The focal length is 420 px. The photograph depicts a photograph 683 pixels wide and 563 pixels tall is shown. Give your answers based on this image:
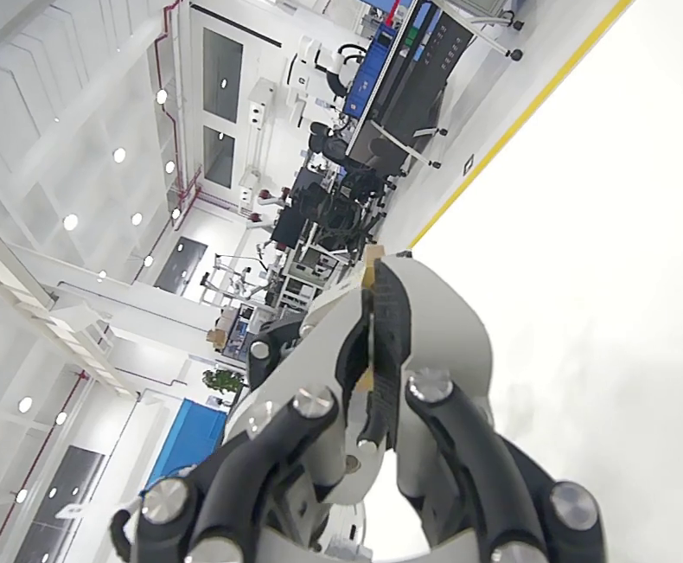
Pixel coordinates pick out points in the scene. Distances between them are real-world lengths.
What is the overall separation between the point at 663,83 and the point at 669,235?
0.121 metres

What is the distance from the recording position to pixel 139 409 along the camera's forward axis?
6.034 metres

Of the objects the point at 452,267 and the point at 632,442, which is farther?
the point at 452,267

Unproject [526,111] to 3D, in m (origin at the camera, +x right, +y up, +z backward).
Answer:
(0.984, 0.907, -2.132)

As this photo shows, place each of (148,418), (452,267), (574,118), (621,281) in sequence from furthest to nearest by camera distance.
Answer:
(148,418) > (452,267) > (574,118) > (621,281)

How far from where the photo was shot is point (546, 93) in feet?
6.477

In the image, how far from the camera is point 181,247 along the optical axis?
21.917ft

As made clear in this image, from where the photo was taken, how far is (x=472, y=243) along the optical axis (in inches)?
18.63

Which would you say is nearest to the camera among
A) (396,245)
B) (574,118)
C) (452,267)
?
(574,118)

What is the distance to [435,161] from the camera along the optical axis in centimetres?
357.5

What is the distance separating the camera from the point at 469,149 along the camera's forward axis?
2.820 metres

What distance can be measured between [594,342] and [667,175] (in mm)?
111

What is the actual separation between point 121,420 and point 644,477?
6.911 meters

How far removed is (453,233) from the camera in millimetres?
537

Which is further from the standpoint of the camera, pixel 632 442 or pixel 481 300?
pixel 481 300

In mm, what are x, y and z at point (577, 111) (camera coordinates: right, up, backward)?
(212, 154, -358)

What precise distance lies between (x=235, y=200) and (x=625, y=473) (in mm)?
7204

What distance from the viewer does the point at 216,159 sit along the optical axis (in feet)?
23.168

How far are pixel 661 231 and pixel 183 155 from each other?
7356mm

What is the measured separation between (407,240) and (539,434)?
11.211 feet

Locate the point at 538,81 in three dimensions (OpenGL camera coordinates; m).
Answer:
(1.044, 1.062, -2.113)

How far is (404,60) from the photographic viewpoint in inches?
115.26
